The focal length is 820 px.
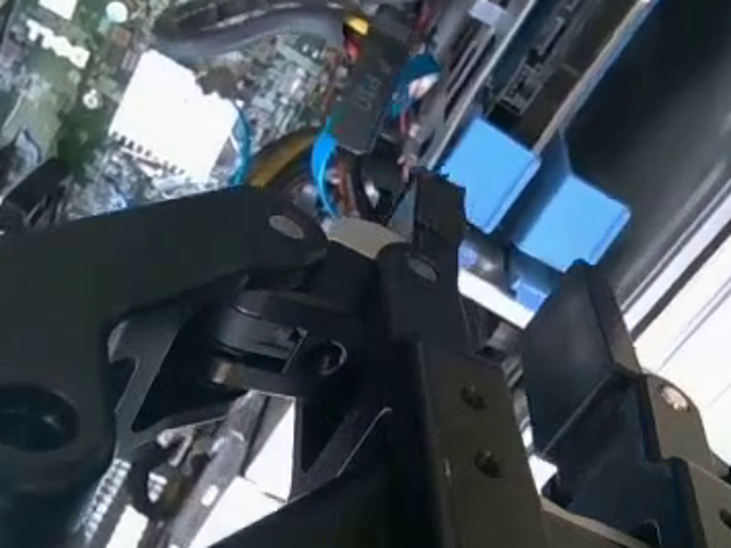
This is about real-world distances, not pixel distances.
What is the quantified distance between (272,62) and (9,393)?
29.5 centimetres

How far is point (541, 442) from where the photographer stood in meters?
0.12

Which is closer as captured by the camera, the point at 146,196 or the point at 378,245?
the point at 378,245

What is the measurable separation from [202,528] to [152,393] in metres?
0.20

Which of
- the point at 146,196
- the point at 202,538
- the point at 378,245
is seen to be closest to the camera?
the point at 378,245

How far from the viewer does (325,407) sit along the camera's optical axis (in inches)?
4.27

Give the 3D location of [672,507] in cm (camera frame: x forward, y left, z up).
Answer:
(9.0, -3.6, -2.7)

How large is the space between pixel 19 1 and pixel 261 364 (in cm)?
30.1

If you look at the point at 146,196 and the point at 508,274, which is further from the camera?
the point at 146,196

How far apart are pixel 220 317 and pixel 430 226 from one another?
44 millimetres

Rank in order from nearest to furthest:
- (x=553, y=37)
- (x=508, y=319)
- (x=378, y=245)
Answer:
(x=378, y=245) → (x=553, y=37) → (x=508, y=319)

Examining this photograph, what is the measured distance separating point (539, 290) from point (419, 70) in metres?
0.09

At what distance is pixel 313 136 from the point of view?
30.8cm

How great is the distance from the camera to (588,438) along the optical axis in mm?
118

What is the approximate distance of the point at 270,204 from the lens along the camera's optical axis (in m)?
0.11

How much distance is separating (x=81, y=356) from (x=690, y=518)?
0.213 feet

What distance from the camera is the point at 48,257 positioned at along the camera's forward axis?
0.09 metres

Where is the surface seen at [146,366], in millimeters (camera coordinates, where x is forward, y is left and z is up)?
(93, 24, -10)

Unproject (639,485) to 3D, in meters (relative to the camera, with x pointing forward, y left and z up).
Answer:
(0.100, -0.035, -0.027)

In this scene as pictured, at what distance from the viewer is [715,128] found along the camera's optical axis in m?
0.23

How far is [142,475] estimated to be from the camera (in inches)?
16.45

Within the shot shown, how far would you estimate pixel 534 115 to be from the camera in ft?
0.69
